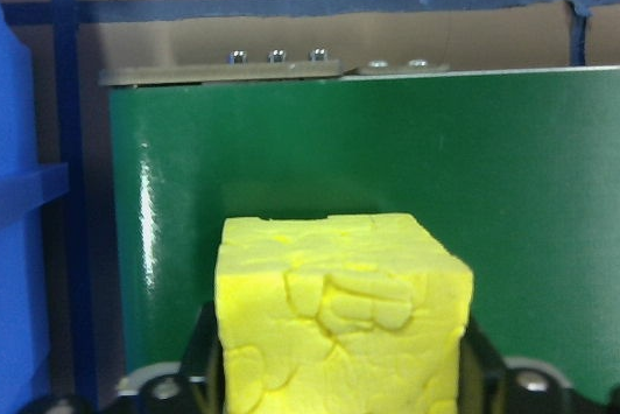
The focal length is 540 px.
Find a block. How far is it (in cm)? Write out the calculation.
Location: (343, 310)
Endpoints: (216, 313), (469, 313)
Size in pixels = 469 - 216 = 253 px
Actual size ≈ 5.8 cm
Distance = focal length * actual size / size in pixels = 540 * 5.8 / 253 = 12.4 cm
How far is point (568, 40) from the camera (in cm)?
25.6
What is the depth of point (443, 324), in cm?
12.2
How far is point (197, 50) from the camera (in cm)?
24.3
